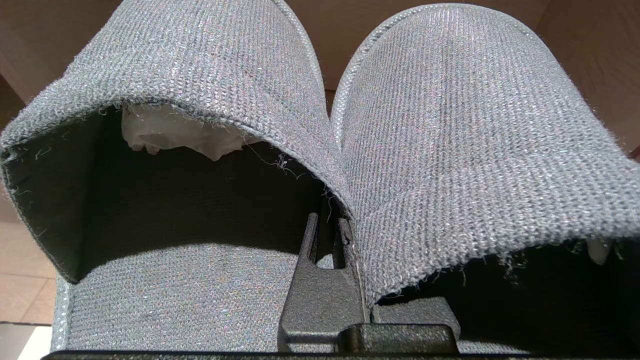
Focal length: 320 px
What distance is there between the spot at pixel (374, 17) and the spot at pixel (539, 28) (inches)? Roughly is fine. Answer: 18 inches.
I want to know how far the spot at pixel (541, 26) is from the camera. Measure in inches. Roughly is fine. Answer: 35 inches.
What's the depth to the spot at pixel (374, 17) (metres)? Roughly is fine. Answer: 0.94 metres.
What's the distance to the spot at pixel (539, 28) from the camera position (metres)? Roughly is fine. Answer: 0.89 metres.
